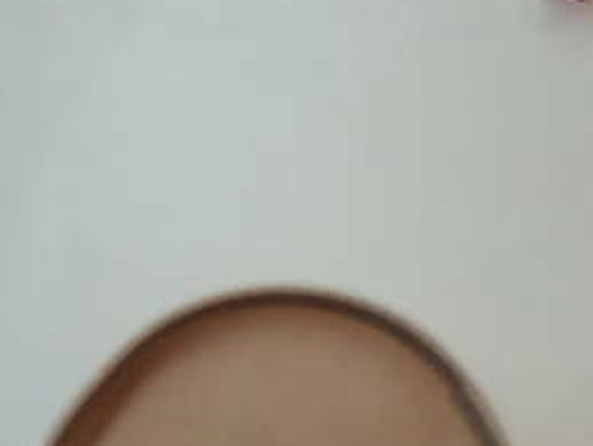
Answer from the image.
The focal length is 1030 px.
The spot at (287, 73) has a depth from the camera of 23.6 cm.
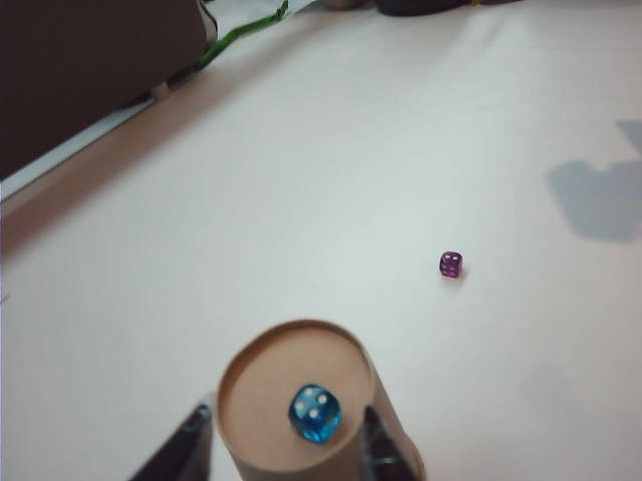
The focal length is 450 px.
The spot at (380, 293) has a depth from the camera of 29.2 cm.
